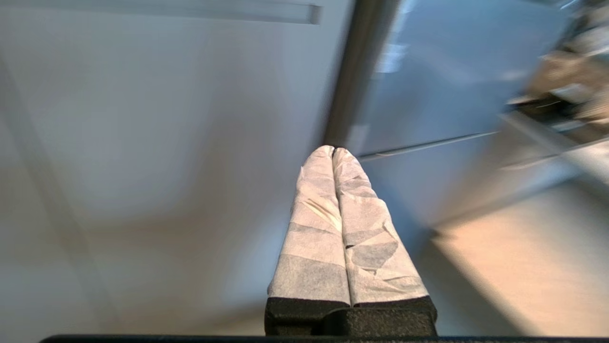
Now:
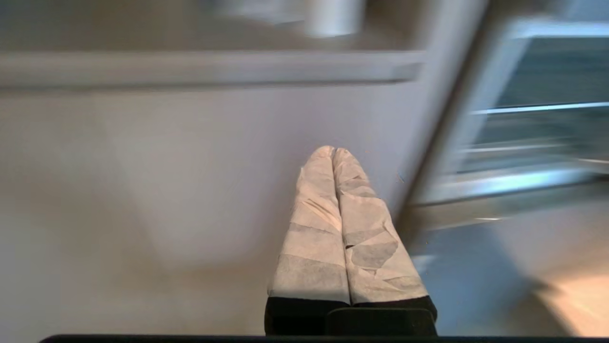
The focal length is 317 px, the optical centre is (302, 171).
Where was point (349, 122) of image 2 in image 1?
[272, 59]
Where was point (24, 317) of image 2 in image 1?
out of view
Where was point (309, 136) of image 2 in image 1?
[236, 71]
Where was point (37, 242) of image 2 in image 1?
out of view
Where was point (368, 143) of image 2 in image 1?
[289, 83]
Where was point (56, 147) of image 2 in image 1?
out of view
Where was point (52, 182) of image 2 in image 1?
out of view
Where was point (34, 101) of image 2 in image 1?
out of view
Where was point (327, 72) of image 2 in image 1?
[251, 5]
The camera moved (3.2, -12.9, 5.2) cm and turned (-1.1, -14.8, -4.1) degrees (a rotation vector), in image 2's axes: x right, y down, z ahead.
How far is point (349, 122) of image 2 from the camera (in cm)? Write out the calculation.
In image 1: (272, 59)
Lens distortion: small
With the camera's turn undone = (272, 59) rotated by (1.1, 14.8, 4.1) degrees = (363, 52)
Disparity in y = 52 - 122 = -70 px
Pixels from centre = 52 - 171 = -119 px
Depth = (focal length * move down - pixels from centre * move ahead) / disparity = (317 * (-12.9) - (-119) * 5.2) / (-70) = (-4089.3 - (-618.8)) / (-70) = -3470.5 / (-70) = 49.6 cm
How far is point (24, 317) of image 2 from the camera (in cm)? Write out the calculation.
In image 1: out of view, so can't triangulate
Depth by eye: about 61.3 cm
